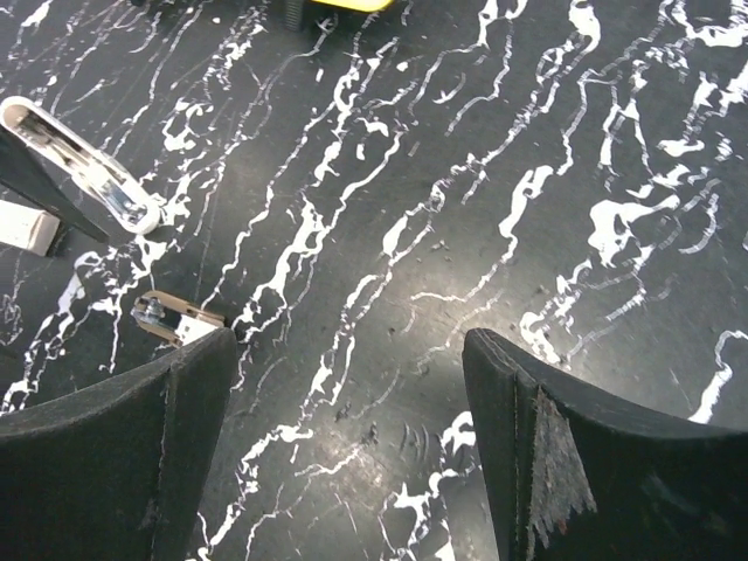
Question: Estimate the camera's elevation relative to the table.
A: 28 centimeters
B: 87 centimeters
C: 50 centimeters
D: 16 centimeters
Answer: A: 28 centimeters

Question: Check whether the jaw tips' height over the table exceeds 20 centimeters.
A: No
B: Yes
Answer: A: No

